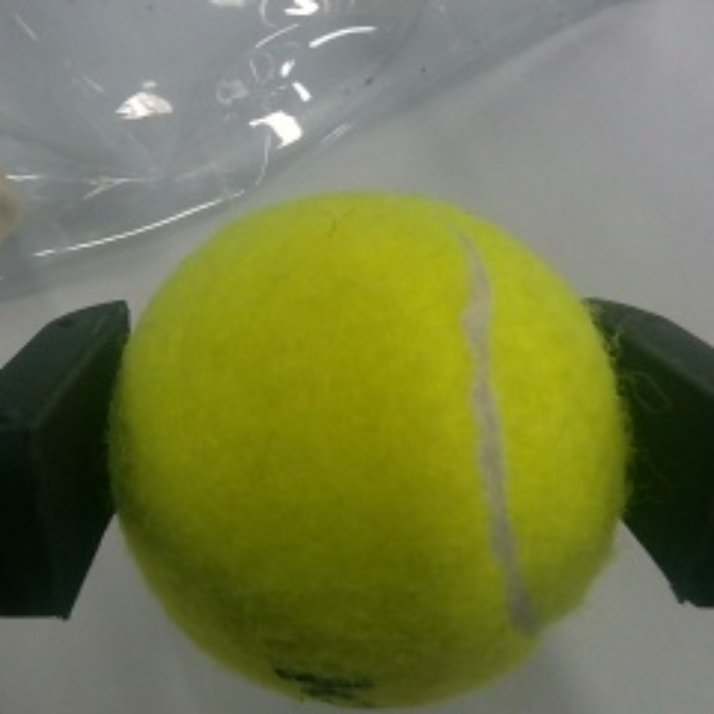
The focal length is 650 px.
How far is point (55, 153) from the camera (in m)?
0.178
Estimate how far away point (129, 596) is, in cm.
14.2
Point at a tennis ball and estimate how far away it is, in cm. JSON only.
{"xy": [370, 435], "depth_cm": 6.4}
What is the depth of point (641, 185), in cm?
16.7
